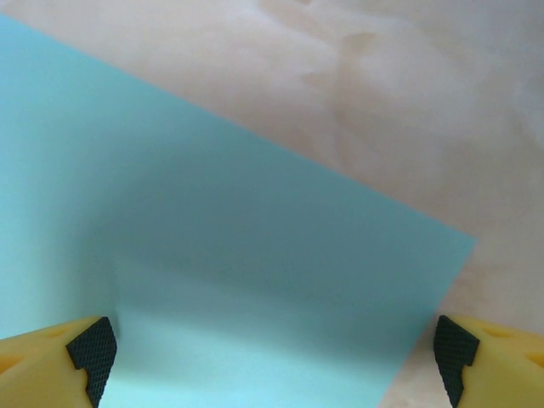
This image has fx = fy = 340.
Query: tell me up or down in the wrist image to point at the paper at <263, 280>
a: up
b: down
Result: a
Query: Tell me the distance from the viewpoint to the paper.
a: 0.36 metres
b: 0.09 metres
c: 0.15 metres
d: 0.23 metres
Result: b
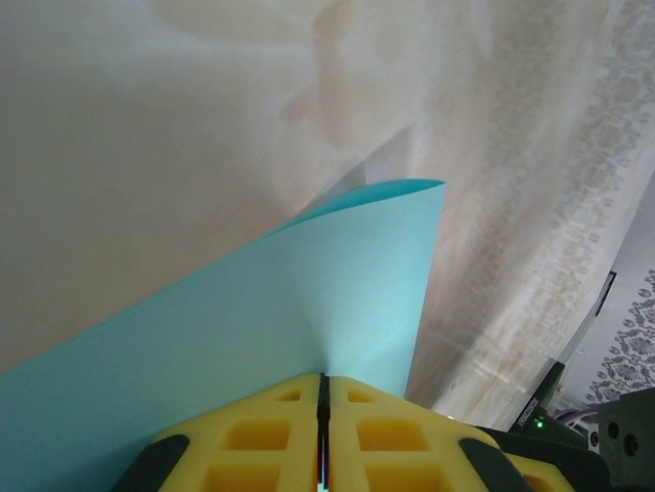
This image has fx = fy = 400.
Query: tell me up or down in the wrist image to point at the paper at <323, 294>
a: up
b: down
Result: a
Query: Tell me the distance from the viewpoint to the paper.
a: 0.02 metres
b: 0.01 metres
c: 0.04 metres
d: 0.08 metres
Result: d
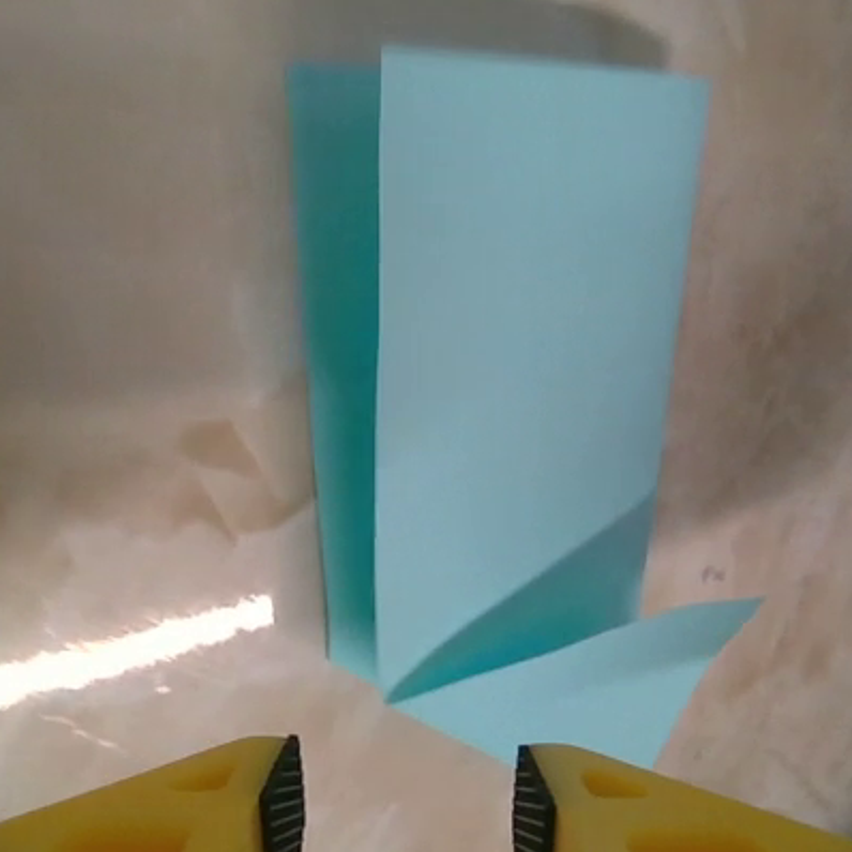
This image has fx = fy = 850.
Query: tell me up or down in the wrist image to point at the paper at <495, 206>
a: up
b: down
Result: a
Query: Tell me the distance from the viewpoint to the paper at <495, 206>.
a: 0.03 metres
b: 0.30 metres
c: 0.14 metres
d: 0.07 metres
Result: c
